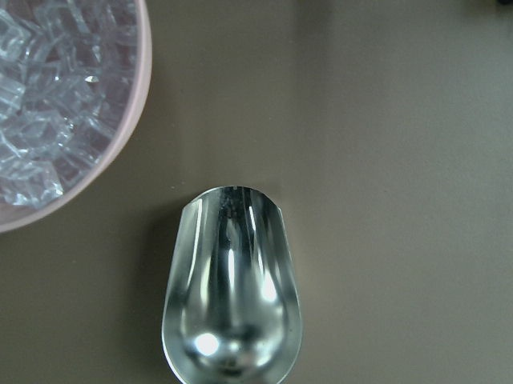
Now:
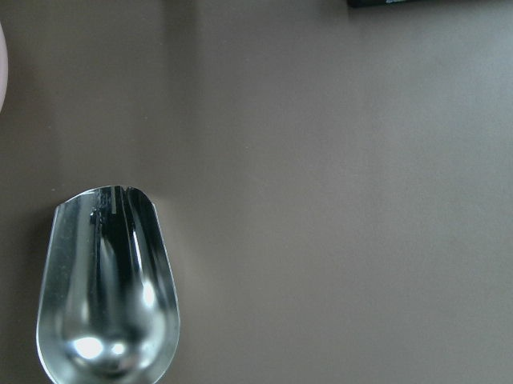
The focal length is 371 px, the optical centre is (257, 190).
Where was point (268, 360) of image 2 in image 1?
[374, 366]
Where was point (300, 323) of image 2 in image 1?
[410, 333]
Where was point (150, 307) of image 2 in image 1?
[269, 308]
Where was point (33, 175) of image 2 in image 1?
[155, 171]
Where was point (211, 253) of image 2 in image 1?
[325, 257]
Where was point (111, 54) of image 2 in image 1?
[238, 49]
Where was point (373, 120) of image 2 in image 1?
[509, 128]
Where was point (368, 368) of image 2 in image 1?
[474, 382]
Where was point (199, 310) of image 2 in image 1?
[309, 312]
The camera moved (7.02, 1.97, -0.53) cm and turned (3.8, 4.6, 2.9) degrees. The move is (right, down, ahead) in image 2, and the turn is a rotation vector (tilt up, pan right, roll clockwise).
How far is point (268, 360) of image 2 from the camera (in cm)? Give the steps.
In image 1: (374, 366)
Lens distortion: small
With the camera's turn undone = (374, 366) rotated by (-3.8, -4.6, -2.9) degrees = (355, 387)
Shift in x = 355 - 268 = 87 px
Pixels from centre = 355 - 257 = 98 px
Depth = (focal length * move right - pixels from centre * move ahead) / shift = (371 * 7.02 - 98 * (-0.53)) / 87 = (2604.42 - (-51.94)) / 87 = 2656.36 / 87 = 30.5 cm
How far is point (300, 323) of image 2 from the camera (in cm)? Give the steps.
In image 1: (410, 333)
Lens distortion: small
With the camera's turn undone = (410, 333) rotated by (-3.8, -4.6, -2.9) degrees = (387, 350)
Shift in x = 387 - 300 = 87 px
Pixels from centre = 387 - 257 = 130 px
Depth = (focal length * move right - pixels from centre * move ahead) / shift = (371 * 7.02 - 130 * (-0.53)) / 87 = (2604.42 - (-68.9)) / 87 = 2673.32 / 87 = 30.7 cm
